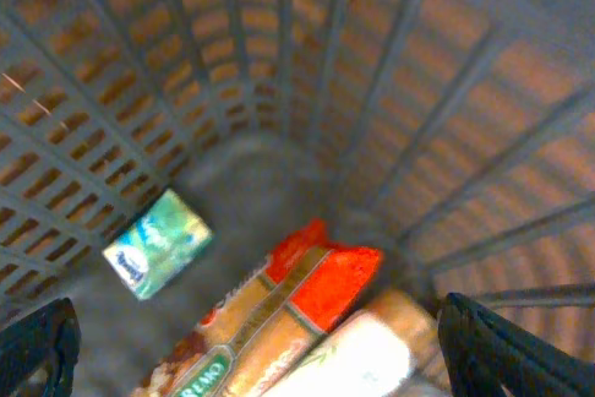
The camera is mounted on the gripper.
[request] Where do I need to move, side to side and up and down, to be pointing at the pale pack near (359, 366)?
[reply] Right 6.3 centimeters / down 15.0 centimeters
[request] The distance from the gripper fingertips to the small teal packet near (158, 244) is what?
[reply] 24.7 centimeters
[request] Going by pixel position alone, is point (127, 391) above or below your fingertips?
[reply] Below
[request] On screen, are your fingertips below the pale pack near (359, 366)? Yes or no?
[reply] No
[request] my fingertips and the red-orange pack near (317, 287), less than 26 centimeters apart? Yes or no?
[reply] Yes
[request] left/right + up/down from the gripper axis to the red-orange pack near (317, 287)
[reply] Right 3.7 centimeters / down 10.8 centimeters
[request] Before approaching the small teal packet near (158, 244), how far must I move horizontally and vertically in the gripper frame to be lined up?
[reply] Left 8.5 centimeters / down 12.1 centimeters
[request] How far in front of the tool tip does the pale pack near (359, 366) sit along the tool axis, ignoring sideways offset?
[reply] 10.5 centimeters
